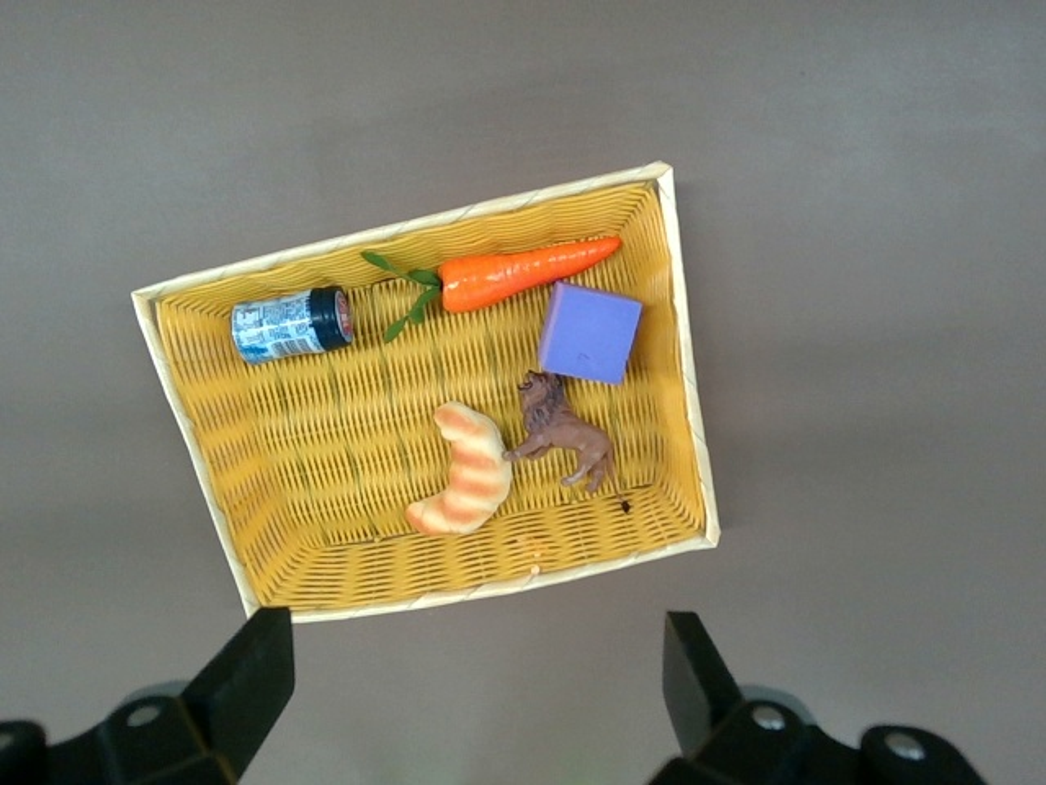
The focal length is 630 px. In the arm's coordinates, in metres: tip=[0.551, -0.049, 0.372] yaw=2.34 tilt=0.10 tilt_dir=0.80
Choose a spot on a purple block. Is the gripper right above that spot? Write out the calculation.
Purple block: pixel (590, 322)
Where the gripper would land: (507, 370)
Offset right in the picture: about 0.061 m
Offset up in the picture: about 0.046 m
Picture right, in the arm's axes = (cos(yaw), sin(yaw)) = (cos(2.34), sin(2.34)) = (-0.696, 0.718)
Picture up, in the arm's axes = (-sin(yaw), cos(yaw)) = (-0.718, -0.696)
Move = offset right * picture right + offset up * picture up = 0.061 * (-0.696, 0.718) + 0.046 * (-0.718, -0.696) = (-0.075, 0.012) m
Target = tip + move = (0.551, -0.049) + (-0.075, 0.012) = (0.476, -0.037) m
Length of the move = sqrt((-0.075)^2 + 0.012^2) = 0.076 m
Lined up (within 0.02 m)? 0.076 >= 0.02, so no
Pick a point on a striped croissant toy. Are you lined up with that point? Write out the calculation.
Striped croissant toy: pixel (481, 475)
Where the gripper would land: (507, 370)
Offset right in the picture: about -0.022 m
Offset up in the picture: about -0.079 m
Picture right, in the arm's axes = (cos(yaw), sin(yaw)) = (cos(2.34), sin(2.34)) = (-0.696, 0.718)
Picture up, in the arm's axes = (-sin(yaw), cos(yaw)) = (-0.718, -0.696)
Move = offset right * picture right + offset up * picture up = -0.022 * (-0.696, 0.718) + (-0.079) * (-0.718, -0.696) = (0.072, 0.039) m
Target = tip + move = (0.551, -0.049) + (0.072, 0.039) = (0.623, -0.010) m
Length of the move = sqrt(0.072^2 + 0.039^2) = 0.082 m
Lined up (within 0.02 m)? 0.082 >= 0.02, so no
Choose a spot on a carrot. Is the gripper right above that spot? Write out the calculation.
Carrot: pixel (478, 282)
Where the gripper would land: (507, 370)
Offset right in the picture: about -0.020 m
Offset up in the picture: about 0.074 m
Picture right, in the arm's axes = (cos(yaw), sin(yaw)) = (cos(2.34), sin(2.34)) = (-0.696, 0.718)
Picture up, in the arm's axes = (-sin(yaw), cos(yaw)) = (-0.718, -0.696)
Move = offset right * picture right + offset up * picture up = -0.020 * (-0.696, 0.718) + 0.074 * (-0.718, -0.696) = (-0.039, -0.066) m
Target = tip + move = (0.551, -0.049) + (-0.039, -0.066) = (0.512, -0.115) m
Length of the move = sqrt((-0.039)^2 + (-0.066)^2) = 0.077 m
Lined up (within 0.02 m)? 0.077 >= 0.02, so no
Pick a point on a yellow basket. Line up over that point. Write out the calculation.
Yellow basket: pixel (314, 448)
Where the gripper would land: (507, 370)
Offset right in the picture: about -0.166 m
Offset up in the picture: about -0.066 m
Picture right, in the arm's axes = (cos(yaw), sin(yaw)) = (cos(2.34), sin(2.34)) = (-0.696, 0.718)
Picture up, in the arm's axes = (-sin(yaw), cos(yaw)) = (-0.718, -0.696)
Move = offset right * picture right + offset up * picture up = -0.166 * (-0.696, 0.718) + (-0.066) * (-0.718, -0.696) = (0.163, -0.073) m
Target = tip + move = (0.551, -0.049) + (0.163, -0.073) = (0.714, -0.122) m
Length of the move = sqrt(0.163^2 + (-0.073)^2) = 0.179 m
Lined up before moving (within 0.02 m)? 0.179 >= 0.02, so no
